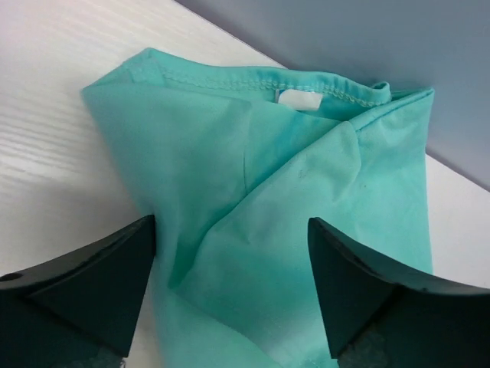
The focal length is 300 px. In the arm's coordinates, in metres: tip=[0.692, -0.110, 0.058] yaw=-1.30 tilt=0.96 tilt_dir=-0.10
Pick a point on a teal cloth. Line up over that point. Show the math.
Teal cloth: at (232, 169)
Spot straight below the gripper: (213, 216)
Gap right in the image ~ 0.010 m
Gap up in the image ~ 0.027 m
Image right, in the arm's axes = (cos(yaw), sin(yaw)) = (cos(-1.30), sin(-1.30)) = (0.267, -0.964)
Image up, in the arm's axes = (-sin(yaw), cos(yaw)) = (0.964, 0.267)
Move = gap right * image right + gap up * image up = 0.010 * (0.267, -0.964) + 0.027 * (0.964, 0.267) = (0.029, -0.002) m
Target = tip + move = (0.692, -0.110) + (0.029, -0.002) = (0.721, -0.112) m
Distance to move = sqrt(0.029**2 + (-0.002)**2) = 0.029 m
Lined up before moving (within 0.02 m)? 0.029 >= 0.02, so no
